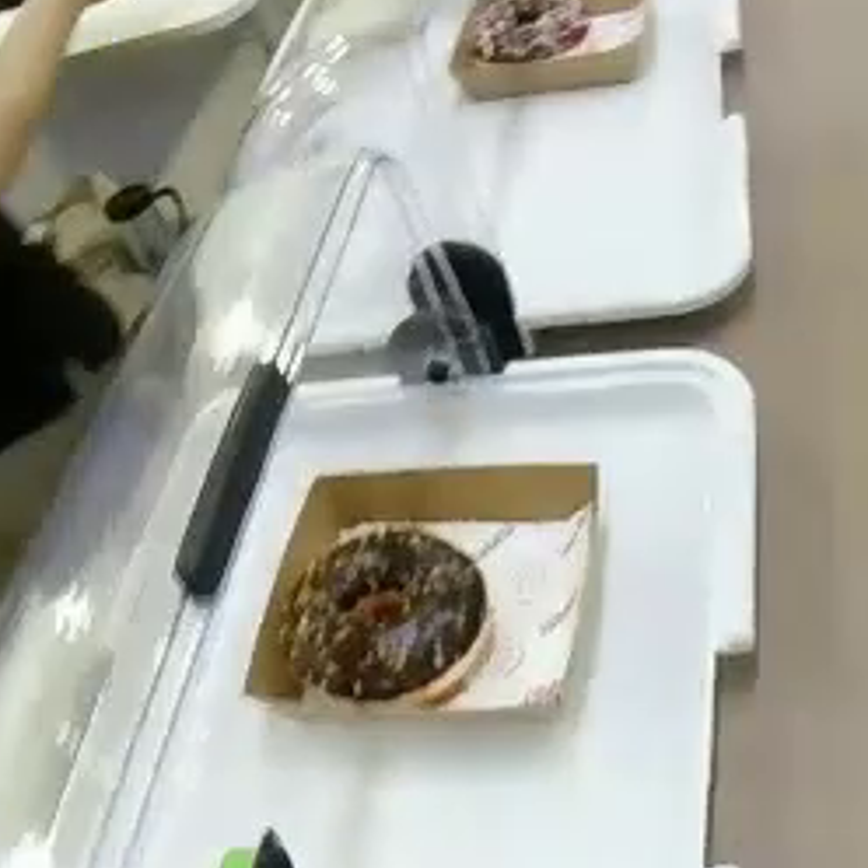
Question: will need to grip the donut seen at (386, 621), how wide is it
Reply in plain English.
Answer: 3.5 in

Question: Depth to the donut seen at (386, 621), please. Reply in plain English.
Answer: 21.3 in or so.

